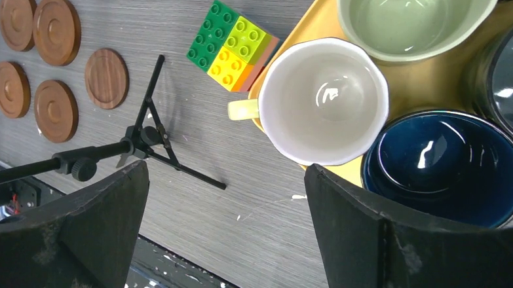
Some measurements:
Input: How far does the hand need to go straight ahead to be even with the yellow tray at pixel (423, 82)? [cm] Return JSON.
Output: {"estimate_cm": 11}
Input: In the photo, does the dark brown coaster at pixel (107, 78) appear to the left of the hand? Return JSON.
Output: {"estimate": true}
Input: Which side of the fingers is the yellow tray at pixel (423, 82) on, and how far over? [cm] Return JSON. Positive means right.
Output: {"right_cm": 17}
